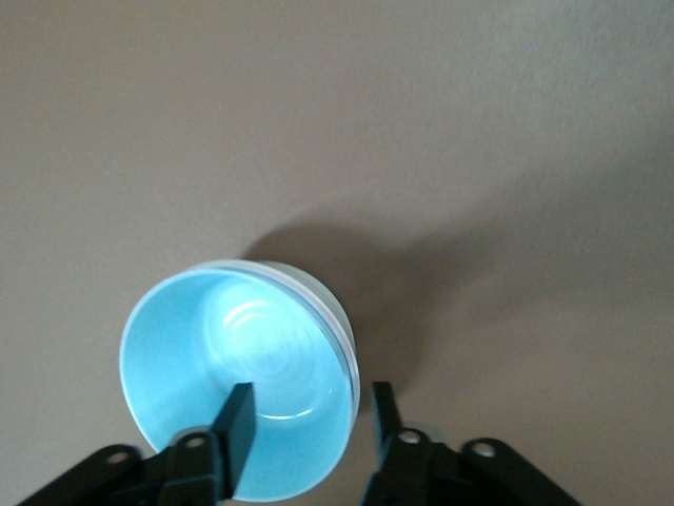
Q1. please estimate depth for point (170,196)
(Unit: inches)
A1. Approximately 9.3 inches

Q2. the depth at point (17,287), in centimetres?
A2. Approximately 27.9 centimetres

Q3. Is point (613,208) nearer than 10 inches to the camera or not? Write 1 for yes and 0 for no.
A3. 1

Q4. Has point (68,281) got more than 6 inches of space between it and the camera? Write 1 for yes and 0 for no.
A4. 1

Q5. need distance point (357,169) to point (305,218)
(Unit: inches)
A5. Approximately 1.5 inches

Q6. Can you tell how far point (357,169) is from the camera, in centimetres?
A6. Approximately 21.0 centimetres

